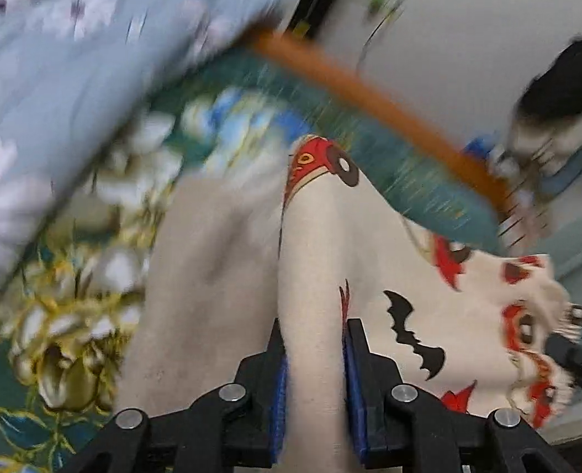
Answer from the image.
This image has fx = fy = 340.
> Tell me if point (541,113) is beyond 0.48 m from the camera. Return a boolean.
True
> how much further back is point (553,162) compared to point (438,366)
1.059 m
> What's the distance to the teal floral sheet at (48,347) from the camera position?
0.238 m
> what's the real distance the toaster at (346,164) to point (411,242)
Toaster not visible
